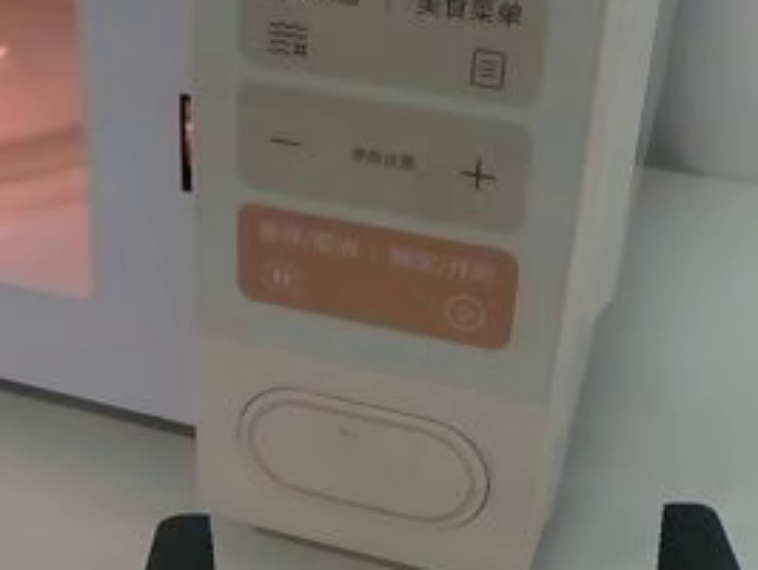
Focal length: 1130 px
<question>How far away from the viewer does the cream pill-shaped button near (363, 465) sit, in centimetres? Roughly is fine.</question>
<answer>25 cm, roughly.</answer>
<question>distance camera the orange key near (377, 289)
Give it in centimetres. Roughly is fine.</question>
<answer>Maybe 23 cm.</answer>
